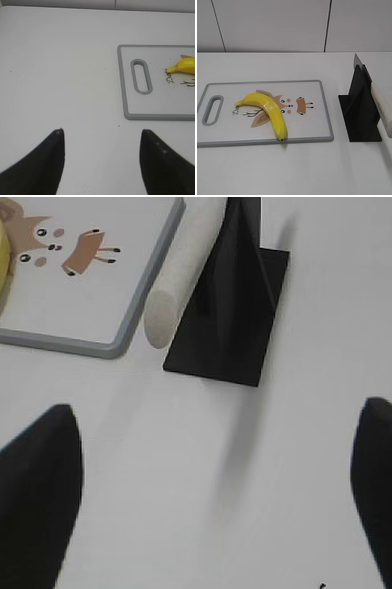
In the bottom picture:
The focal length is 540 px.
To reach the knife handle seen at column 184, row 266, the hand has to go left.
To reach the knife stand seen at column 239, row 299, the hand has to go right.
